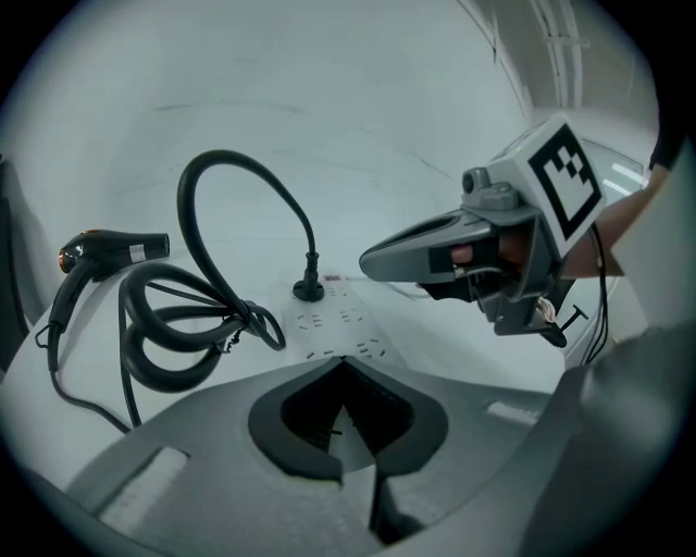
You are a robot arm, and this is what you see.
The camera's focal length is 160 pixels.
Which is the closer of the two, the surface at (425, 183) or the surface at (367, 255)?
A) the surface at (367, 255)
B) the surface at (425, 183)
A
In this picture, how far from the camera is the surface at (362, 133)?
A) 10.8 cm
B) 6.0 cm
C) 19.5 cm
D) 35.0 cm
D
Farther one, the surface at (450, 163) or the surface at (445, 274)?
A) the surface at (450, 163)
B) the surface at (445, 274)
A
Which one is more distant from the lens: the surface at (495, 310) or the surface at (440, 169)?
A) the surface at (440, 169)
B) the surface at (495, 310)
A
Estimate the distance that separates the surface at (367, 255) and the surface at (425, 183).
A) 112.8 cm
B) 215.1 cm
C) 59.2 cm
C
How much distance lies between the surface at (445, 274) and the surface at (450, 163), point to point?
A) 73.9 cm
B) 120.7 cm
A
